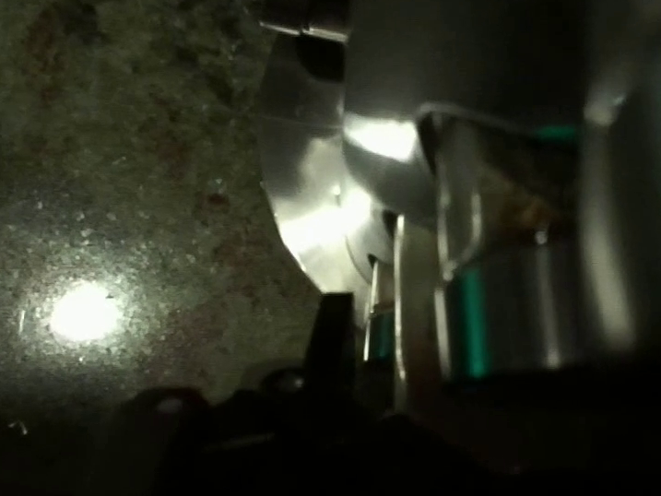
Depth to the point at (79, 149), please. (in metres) Roughly 0.277 metres from the viewpoint.
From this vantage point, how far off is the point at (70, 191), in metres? Depth: 0.274 metres.
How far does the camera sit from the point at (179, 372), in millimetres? 263 millimetres or so.
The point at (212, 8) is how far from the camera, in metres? It's roughly 0.287 metres from the lens.
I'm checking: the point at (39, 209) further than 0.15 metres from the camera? Yep
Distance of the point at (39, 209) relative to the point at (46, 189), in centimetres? The distance is about 0.8 centimetres.
